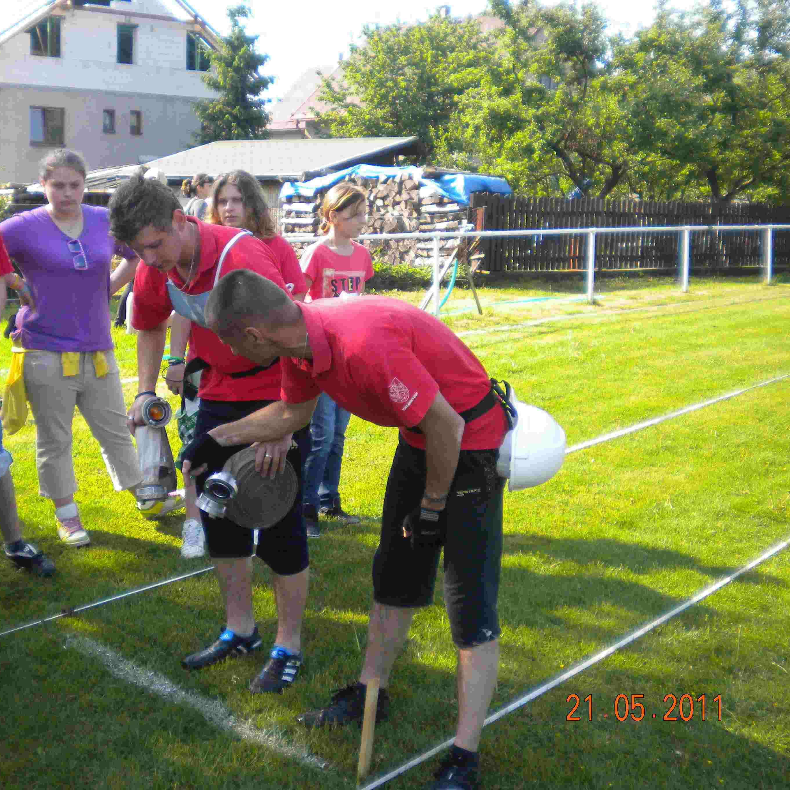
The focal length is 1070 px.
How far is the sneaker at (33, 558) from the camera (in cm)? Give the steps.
Opposite edges: (6, 544), (53, 574)
Real size parallel to the image plane: about 22.2 cm
Size in the image = sqrt((53 - 6)^2 + (574 - 544)^2) = 56 px
Distance from the camera = focal length * real size / size in the image = 1070 * 22.2 / 56 = 424.2 cm
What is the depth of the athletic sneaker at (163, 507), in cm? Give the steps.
Opposite edges: (138, 510), (184, 501)
Real size parallel to the image plane: about 22.1 cm
Size in the image = sqrt((184 - 138)^2 + (510 - 501)^2) = 47 px
Distance from the camera = focal length * real size / size in the image = 1070 * 22.1 / 47 = 503.1 cm
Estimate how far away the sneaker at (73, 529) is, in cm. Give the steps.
Opposite edges: (70, 517), (78, 547)
Real size parallel to the image plane: about 13.8 cm
Size in the image = sqrt((78 - 70)^2 + (547 - 517)^2) = 31 px
Distance from the camera = focal length * real size / size in the image = 1070 * 13.8 / 31 = 476.3 cm
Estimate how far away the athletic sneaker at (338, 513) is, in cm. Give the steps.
Opposite edges: (319, 510), (360, 519)
Real size parallel to the image plane: about 19.3 cm
Size in the image = sqrt((360 - 319)^2 + (519 - 510)^2) = 42 px
Distance from the camera = focal length * real size / size in the image = 1070 * 19.3 / 42 = 491.7 cm
